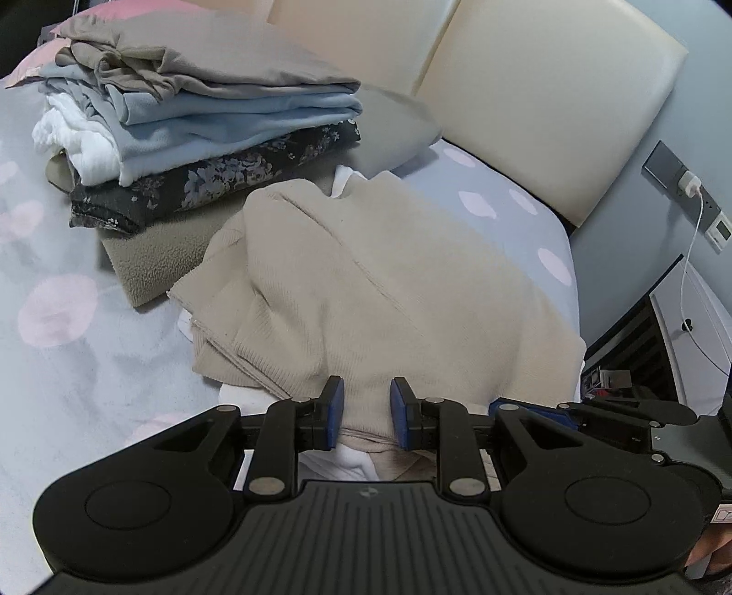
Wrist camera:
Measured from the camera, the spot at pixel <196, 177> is 201 mm away.
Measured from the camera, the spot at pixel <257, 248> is 174 mm away.
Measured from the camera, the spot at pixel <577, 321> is 396 mm away.
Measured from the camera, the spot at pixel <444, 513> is 53 mm away.
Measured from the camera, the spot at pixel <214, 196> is 220 mm away.
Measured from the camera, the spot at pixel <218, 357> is 154 mm away.
